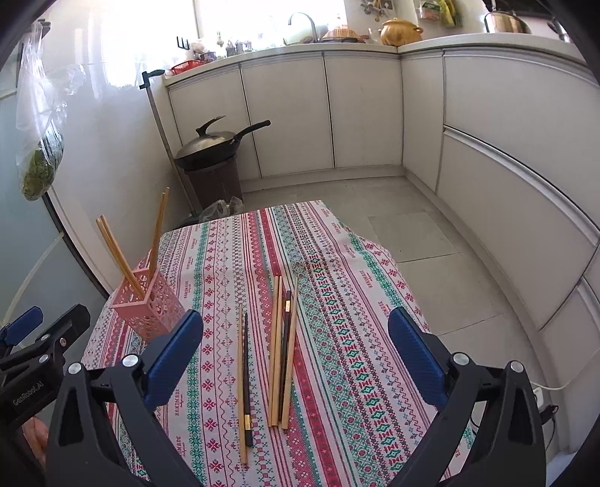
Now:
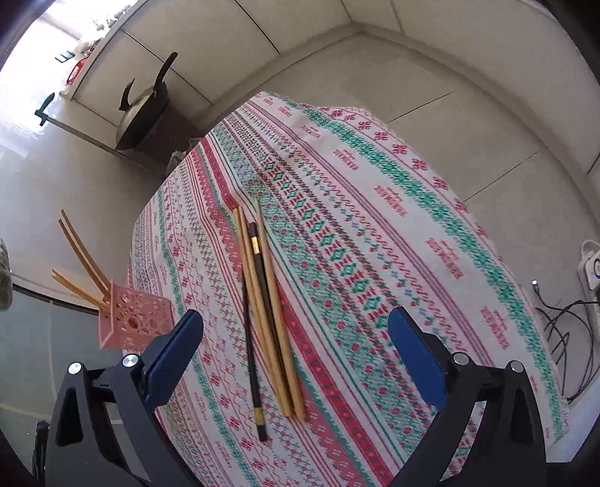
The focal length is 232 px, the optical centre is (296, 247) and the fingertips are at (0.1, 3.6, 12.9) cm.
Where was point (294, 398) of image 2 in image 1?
[283, 413]
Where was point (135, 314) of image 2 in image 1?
[162, 303]
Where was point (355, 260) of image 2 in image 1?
[354, 338]
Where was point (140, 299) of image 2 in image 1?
[169, 295]
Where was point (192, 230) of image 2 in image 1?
[234, 272]
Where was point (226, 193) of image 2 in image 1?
[274, 262]
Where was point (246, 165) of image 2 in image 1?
[296, 251]
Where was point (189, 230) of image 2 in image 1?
[230, 271]
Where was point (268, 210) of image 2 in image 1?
[303, 288]
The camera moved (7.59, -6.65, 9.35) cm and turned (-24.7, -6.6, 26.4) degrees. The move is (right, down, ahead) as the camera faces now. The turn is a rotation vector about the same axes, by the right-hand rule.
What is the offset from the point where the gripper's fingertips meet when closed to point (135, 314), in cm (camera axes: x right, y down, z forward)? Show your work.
Match in image 1: (162, 303)
Lens distortion: too large to triangulate
Depth ≈ 23.7 cm
Right of the camera ≈ -20.8 cm
Down from the camera ≈ 8.7 cm
From the fingertips = (right, down, depth) - fingertips = (-20.8, 8.7, 23.7) - (0.1, 3.6, 12.9) = (-20.9, 5.1, 10.8) cm
Would the fingertips close on that exact spot? no
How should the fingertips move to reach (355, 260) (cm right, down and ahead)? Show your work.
Match in image 1: (354, 338)
Lens distortion: too large to triangulate
Depth ≈ 19.3 cm
Right of the camera ≈ 5.1 cm
Down from the camera ≈ 1.1 cm
From the fingertips = (right, down, depth) - fingertips = (5.1, 1.1, 19.3) - (0.1, 3.6, 12.9) = (5.0, -2.5, 6.4) cm
Would the fingertips close on that exact spot? no
